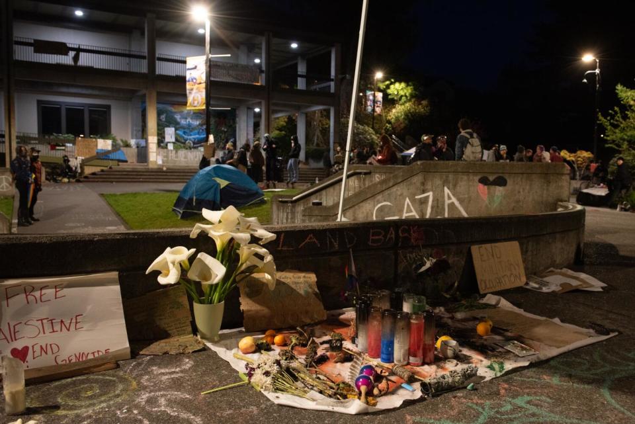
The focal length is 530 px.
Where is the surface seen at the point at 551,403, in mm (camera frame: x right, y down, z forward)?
(1559, 1279, 3510)

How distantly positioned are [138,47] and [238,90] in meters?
7.20

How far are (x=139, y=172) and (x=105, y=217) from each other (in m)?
14.2

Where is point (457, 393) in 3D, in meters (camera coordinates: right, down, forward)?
(0.97, 1.26, 3.66)

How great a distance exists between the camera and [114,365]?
4000mm

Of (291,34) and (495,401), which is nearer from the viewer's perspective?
(495,401)

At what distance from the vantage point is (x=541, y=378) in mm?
3936

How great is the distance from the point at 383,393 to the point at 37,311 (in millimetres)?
2626

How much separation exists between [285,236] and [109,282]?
65.1 inches

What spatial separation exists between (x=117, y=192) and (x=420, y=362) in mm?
17407

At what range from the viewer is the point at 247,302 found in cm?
480

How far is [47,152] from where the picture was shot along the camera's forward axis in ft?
93.1

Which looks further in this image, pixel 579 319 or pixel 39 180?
pixel 39 180

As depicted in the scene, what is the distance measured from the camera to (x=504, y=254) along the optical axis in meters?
6.85

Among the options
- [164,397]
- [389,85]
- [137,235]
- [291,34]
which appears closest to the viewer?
[164,397]

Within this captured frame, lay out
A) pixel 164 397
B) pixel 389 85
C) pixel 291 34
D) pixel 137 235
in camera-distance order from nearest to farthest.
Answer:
pixel 164 397 → pixel 137 235 → pixel 291 34 → pixel 389 85

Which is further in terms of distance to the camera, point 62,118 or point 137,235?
point 62,118

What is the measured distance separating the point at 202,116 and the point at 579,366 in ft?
107

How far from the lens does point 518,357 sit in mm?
4281

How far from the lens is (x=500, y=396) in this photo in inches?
142

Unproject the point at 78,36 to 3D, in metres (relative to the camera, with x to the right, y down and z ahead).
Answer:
(-14.30, -10.52, 31.47)

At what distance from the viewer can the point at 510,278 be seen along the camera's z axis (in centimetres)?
678

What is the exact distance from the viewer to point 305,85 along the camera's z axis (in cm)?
3709
